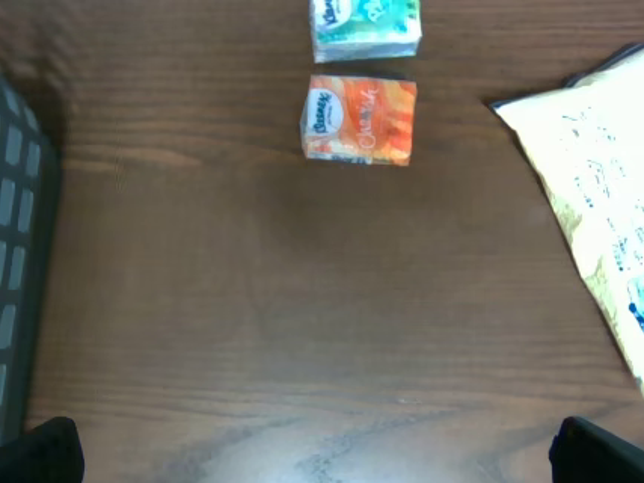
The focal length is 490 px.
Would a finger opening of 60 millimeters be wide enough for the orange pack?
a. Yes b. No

b

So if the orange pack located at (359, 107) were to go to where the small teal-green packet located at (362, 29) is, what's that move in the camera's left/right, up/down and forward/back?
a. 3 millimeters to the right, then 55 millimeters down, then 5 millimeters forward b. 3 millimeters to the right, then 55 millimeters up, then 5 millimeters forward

b

